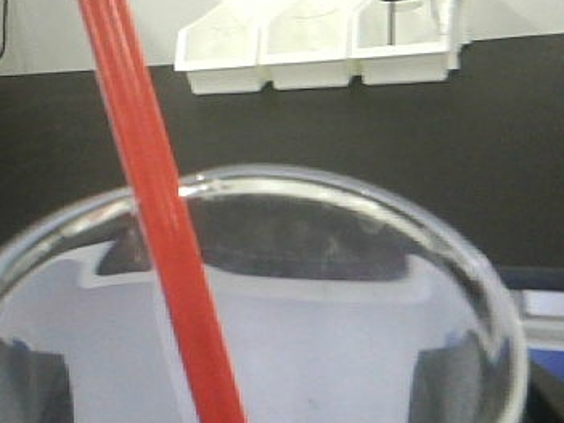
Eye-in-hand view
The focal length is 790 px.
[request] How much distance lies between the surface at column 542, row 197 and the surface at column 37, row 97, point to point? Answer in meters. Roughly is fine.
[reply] around 1.06 m
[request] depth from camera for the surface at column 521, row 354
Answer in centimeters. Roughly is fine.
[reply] around 10 cm
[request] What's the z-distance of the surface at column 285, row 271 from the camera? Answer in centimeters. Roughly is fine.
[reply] around 13 cm
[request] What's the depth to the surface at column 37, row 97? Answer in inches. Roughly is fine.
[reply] around 62 in
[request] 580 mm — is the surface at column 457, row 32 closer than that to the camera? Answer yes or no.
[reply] no
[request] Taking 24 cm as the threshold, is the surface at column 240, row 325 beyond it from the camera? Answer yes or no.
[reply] no
